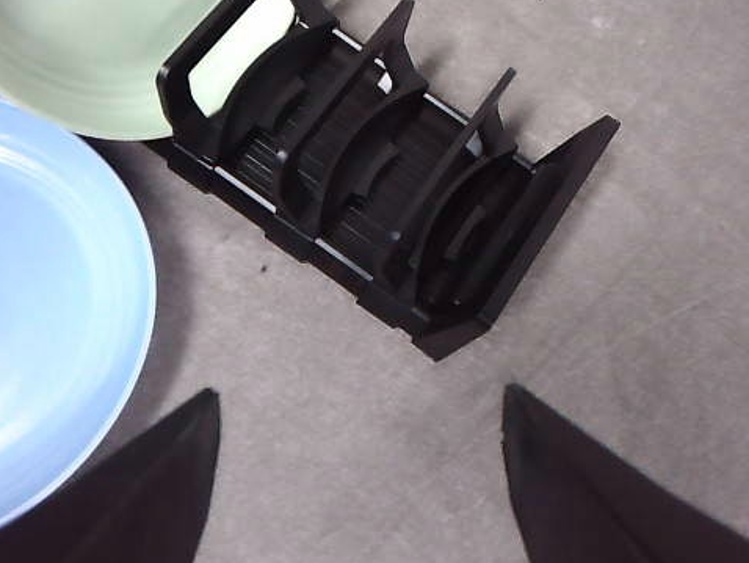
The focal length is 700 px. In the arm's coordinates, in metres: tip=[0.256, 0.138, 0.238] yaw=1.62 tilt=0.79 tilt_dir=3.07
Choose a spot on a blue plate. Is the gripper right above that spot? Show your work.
Blue plate: at (0, 283)
Going straight down, the gripper lands at: (298, 493)
Offset right in the image ≈ -0.138 m
Offset up in the image ≈ 0.085 m
Image right, in the arm's axes = (cos(yaw), sin(yaw)) = (cos(1.62), sin(1.62)) = (-0.049, 0.999)
Image up, in the arm's axes = (-sin(yaw), cos(yaw)) = (-0.999, -0.049)
Move = offset right * image right + offset up * image up = -0.138 * (-0.049, 0.999) + 0.085 * (-0.999, -0.049) = (-0.078, -0.142) m
New position = tip + move = (0.256, 0.138) + (-0.078, -0.142) = (0.178, -0.004) m
Distance to move = sqrt((-0.078)^2 + (-0.142)^2) = 0.162 m
Lined up (within 0.02 m)? 0.162 >= 0.02, so no
